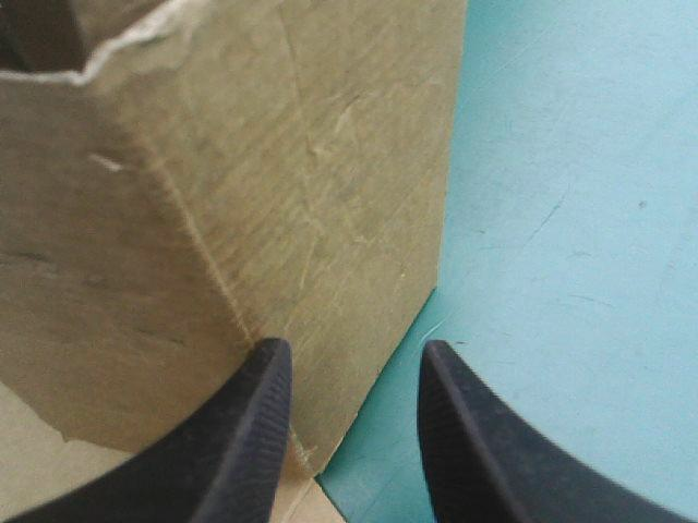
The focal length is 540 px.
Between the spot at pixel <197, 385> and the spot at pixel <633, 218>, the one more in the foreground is the spot at pixel <197, 385>.
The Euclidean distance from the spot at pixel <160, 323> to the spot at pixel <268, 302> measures 0.022 m.
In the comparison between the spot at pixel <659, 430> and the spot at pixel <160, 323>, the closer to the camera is the spot at pixel <160, 323>.
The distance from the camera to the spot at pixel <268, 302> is 0.117 m.
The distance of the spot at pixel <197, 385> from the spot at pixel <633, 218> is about 0.209 m.
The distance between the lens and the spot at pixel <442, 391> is 0.096 m.
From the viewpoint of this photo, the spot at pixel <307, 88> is 0.098 m away.
